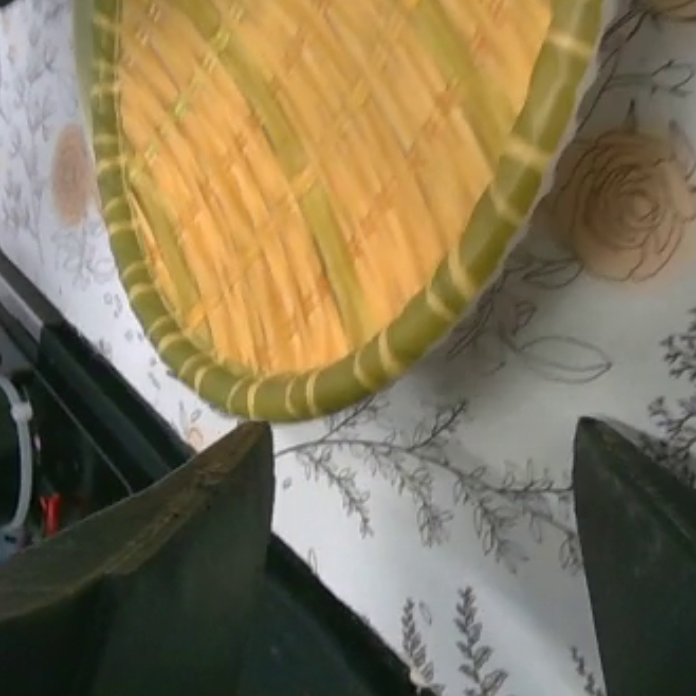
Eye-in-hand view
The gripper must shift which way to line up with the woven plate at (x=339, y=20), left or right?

From the hand's current position, the woven plate at (x=339, y=20) is to the left.

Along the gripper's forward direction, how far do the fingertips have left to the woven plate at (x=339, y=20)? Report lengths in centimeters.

Projected onto the approach axis, the distance from the fingertips to the woven plate at (x=339, y=20) comes to 8.1 centimeters.

